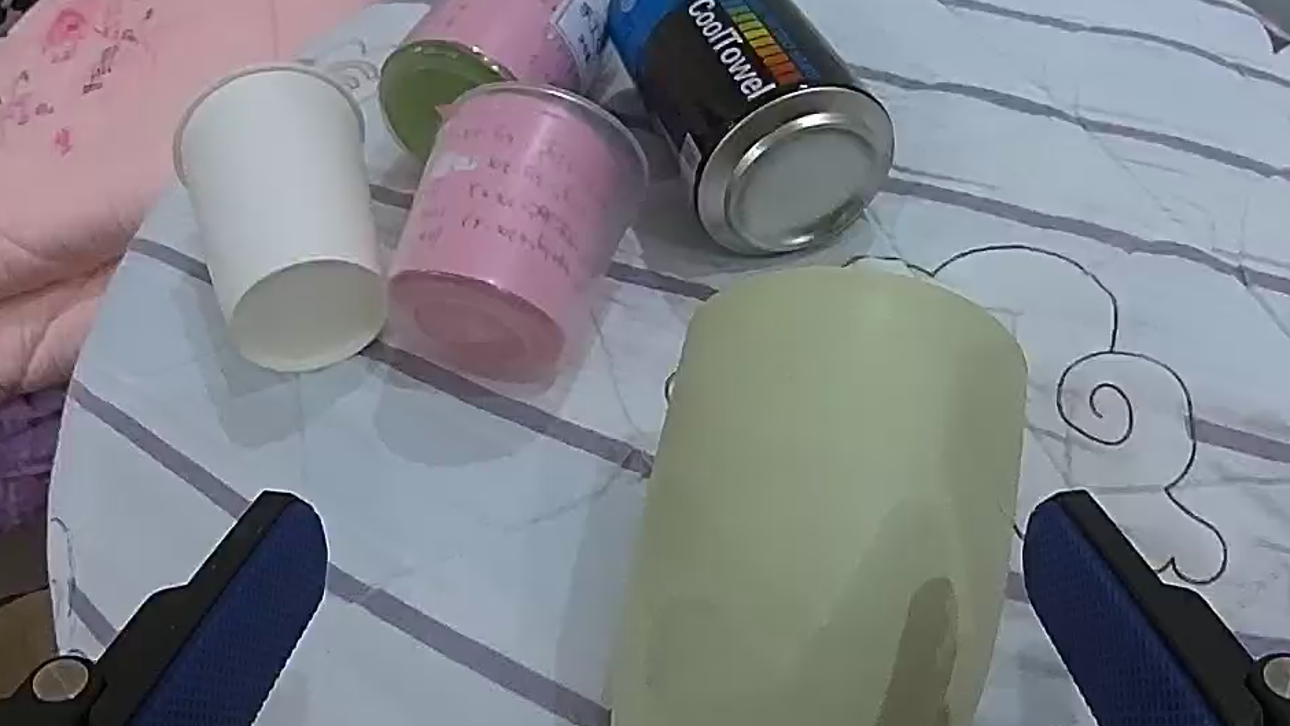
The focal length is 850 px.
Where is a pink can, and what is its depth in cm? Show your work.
Pixel: (531, 185)
Edges: (458, 368), (569, 94)
Size in pixels = √((569 − 458)² + (368 − 94)²) = 296 px
True size ≈ 8.7 cm
Distance = focal length × true size ÷ size in pixels = 850 × 8.7 ÷ 296 = 25.0 cm
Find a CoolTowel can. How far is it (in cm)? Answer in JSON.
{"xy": [782, 148], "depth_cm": 23.3}
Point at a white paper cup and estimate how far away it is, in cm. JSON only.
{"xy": [272, 148], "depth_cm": 24.7}
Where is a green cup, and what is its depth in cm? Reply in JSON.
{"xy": [828, 519], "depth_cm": 13.3}
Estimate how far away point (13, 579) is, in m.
0.819
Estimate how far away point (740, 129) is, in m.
0.230
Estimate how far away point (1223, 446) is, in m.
0.192
